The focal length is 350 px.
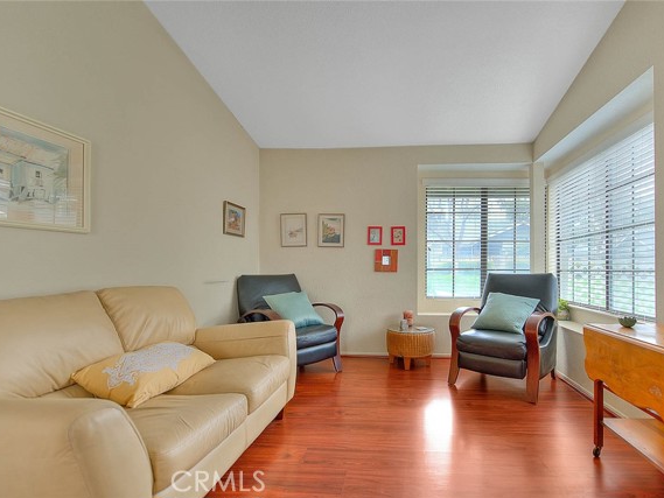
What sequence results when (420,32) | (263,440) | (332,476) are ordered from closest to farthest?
(332,476) → (263,440) → (420,32)

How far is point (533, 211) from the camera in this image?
4010mm

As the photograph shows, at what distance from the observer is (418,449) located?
2.03 metres

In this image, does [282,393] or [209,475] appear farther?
[282,393]

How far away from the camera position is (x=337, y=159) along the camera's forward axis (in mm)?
4209

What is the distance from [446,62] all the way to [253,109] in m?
1.83

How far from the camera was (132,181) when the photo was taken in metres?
2.20

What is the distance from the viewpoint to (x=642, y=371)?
1.58 m

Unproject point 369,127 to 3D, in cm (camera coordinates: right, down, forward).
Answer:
(40, -131, 377)

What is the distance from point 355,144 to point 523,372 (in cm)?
286

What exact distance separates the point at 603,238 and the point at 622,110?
1.06 metres

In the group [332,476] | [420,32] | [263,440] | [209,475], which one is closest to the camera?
[209,475]

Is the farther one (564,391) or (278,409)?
(564,391)

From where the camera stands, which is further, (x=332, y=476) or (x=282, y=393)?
(x=282, y=393)

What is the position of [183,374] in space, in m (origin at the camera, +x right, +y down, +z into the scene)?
(-0.76, 0.64, 1.76)

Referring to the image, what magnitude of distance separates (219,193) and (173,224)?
2.60ft

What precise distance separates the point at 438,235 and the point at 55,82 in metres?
3.85

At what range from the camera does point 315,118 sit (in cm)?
364

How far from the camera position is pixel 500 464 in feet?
6.19

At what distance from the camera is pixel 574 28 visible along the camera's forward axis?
2532 millimetres

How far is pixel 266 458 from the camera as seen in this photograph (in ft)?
6.30

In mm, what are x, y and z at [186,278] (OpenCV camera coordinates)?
(-1158, 231, 2736)

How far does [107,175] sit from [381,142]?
2.90 metres
